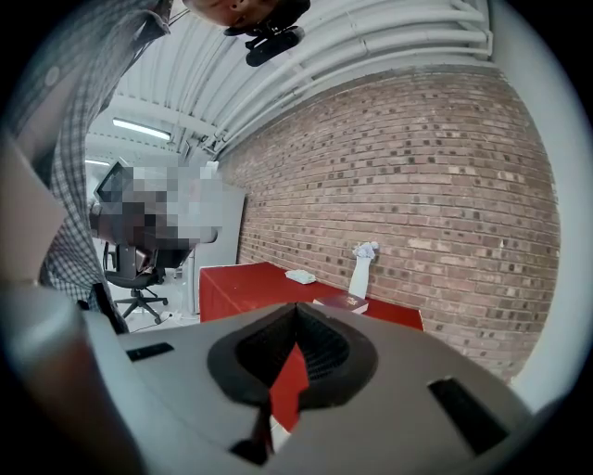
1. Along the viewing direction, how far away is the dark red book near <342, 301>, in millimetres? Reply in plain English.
The dark red book near <342, 301> has a depth from the camera of 569 millimetres.
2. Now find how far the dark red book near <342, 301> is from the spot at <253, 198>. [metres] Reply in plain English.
The distance separating the spot at <253, 198> and the dark red book near <342, 301> is roughly 1.427 metres.
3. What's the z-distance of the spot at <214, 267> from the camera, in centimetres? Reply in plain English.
The spot at <214, 267> lies at roughly 88.5 centimetres from the camera.
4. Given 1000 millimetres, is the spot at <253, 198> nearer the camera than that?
no
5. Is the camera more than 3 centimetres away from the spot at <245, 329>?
yes
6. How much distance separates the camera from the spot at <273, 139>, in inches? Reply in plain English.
The distance from the camera to the spot at <273, 139> is 57.0 inches.
